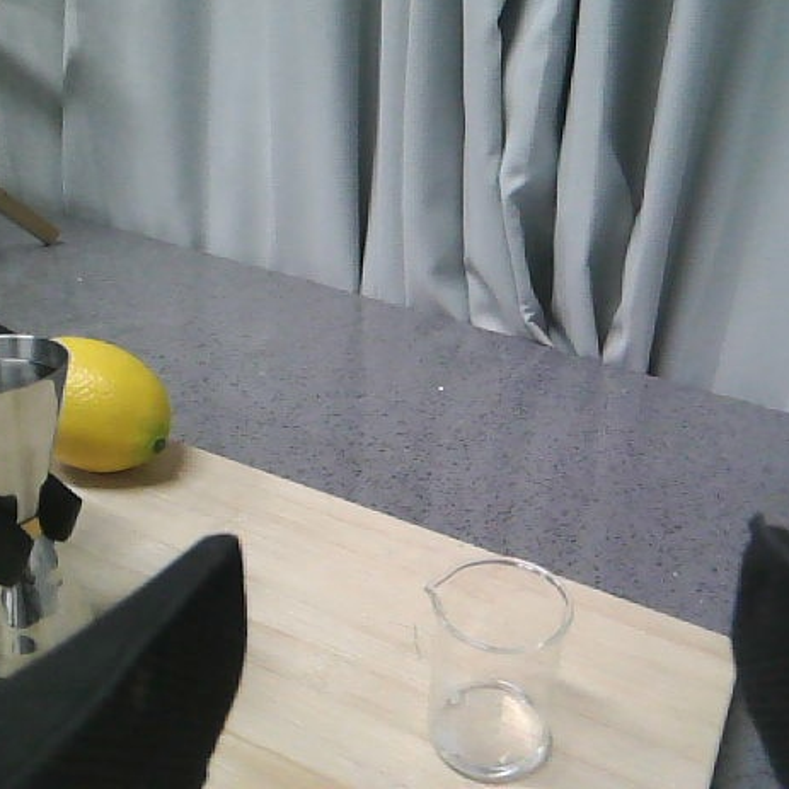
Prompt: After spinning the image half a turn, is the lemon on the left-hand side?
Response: No.

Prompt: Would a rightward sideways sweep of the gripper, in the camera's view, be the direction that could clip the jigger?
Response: No.

